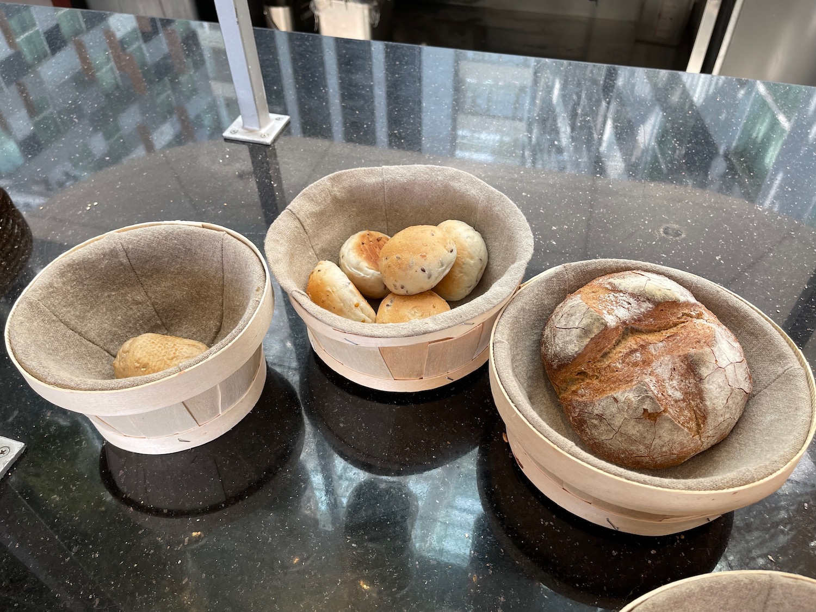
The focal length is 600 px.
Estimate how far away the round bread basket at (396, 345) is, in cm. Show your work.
Edge pixels: (265, 251), (532, 251)
True size ≈ 32.6 cm
Apparent size = 532 - 265 = 267 px
Depth = focal length · true size / apparent size = 600 · 32.6 / 267 = 73.3 cm
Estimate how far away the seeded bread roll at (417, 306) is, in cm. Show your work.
Edge pixels: (376, 313), (449, 307)
True size ≈ 8.5 cm
Apparent size = √((449 - 376)² + (313 - 307)²) = 73 px
Depth = focal length · true size / apparent size = 600 · 8.5 / 73 = 69.9 cm
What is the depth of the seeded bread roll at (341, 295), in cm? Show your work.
Edge pixels: (318, 262), (374, 322)
True size ≈ 9.6 cm
Apparent size = √((374 - 318)² + (322 - 262)²) = 82 px
Depth = focal length · true size / apparent size = 600 · 9.6 / 82 = 70.2 cm
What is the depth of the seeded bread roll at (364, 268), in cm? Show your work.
Edge pixels: (367, 230), (368, 297)
True size ≈ 8.5 cm
Apparent size = √((368 - 367)² + (297 - 230)²) = 67 px
Depth = focal length · true size / apparent size = 600 · 8.5 / 67 = 76.1 cm
